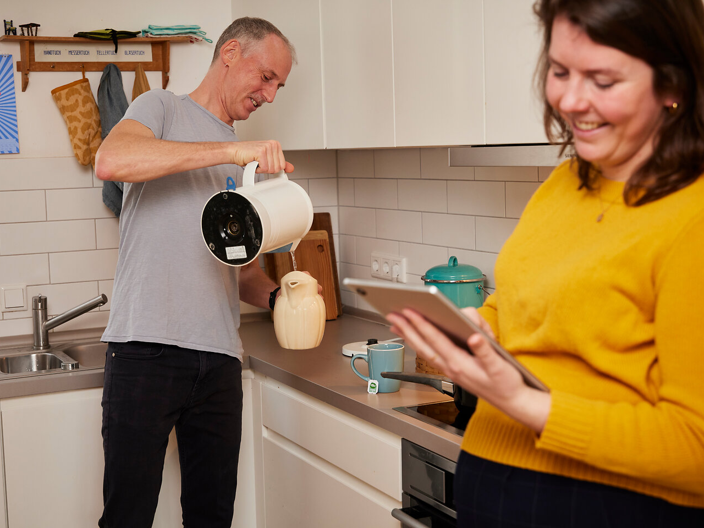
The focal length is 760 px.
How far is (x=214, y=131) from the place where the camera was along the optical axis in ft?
6.10

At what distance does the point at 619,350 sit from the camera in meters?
0.82

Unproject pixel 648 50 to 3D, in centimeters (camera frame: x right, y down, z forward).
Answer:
(31, -22, 79)

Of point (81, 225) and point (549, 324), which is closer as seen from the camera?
point (549, 324)

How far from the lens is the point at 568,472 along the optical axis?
86cm

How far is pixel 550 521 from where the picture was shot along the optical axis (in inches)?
34.2

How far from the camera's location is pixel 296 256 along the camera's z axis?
9.02 feet

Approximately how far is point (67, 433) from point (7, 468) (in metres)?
0.18

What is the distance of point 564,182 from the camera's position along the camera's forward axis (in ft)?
3.23

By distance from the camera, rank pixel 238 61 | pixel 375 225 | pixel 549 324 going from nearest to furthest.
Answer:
pixel 549 324, pixel 238 61, pixel 375 225

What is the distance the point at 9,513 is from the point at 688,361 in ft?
6.42

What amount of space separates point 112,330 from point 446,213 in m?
1.14

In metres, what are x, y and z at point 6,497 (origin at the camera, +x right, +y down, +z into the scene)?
(-0.96, 0.65, 2.09)

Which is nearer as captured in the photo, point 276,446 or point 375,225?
point 276,446

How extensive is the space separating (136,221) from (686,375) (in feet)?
4.34

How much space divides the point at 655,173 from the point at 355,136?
1.43 meters

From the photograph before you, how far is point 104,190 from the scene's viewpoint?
2571mm

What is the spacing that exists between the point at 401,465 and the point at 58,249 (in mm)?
1549

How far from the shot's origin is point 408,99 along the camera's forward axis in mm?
1922

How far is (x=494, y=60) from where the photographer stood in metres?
1.62

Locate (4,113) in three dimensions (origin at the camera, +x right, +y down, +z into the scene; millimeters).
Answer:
(-1160, -502, 2507)

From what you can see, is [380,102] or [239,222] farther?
[380,102]

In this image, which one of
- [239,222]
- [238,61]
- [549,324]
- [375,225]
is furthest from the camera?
[375,225]
